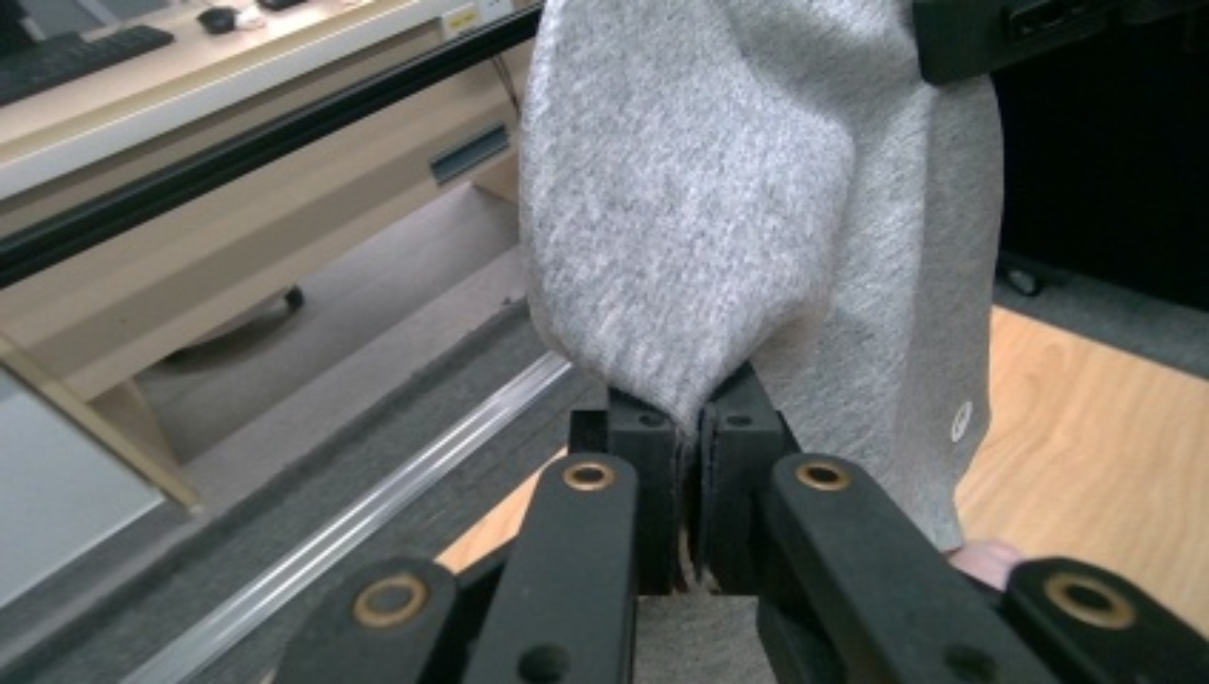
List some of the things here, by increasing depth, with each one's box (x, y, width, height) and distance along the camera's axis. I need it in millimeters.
wooden desk: [439, 311, 770, 322], 421 mm
wooden desk: [0, 0, 516, 450], 1042 mm
black keyboard: [0, 26, 174, 79], 1073 mm

